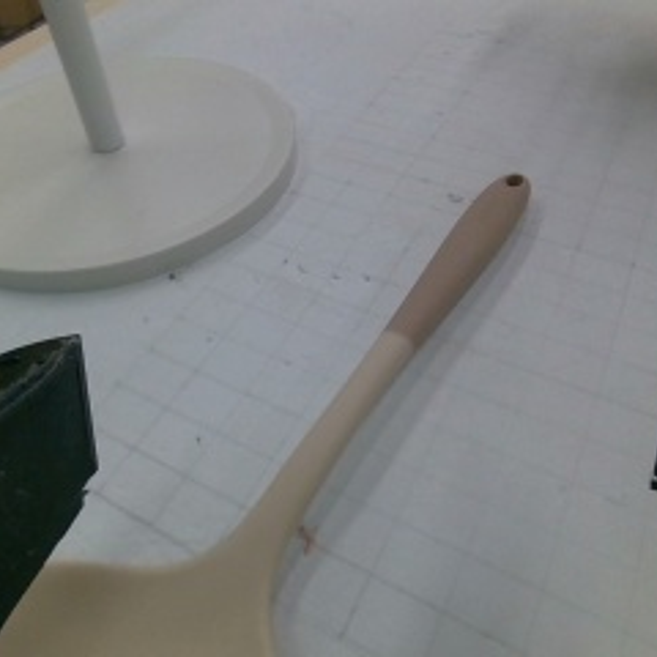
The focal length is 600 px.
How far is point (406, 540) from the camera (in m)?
0.19
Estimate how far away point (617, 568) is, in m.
0.18
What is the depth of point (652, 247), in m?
0.28
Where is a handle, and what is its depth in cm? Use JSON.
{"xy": [469, 247], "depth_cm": 25.9}
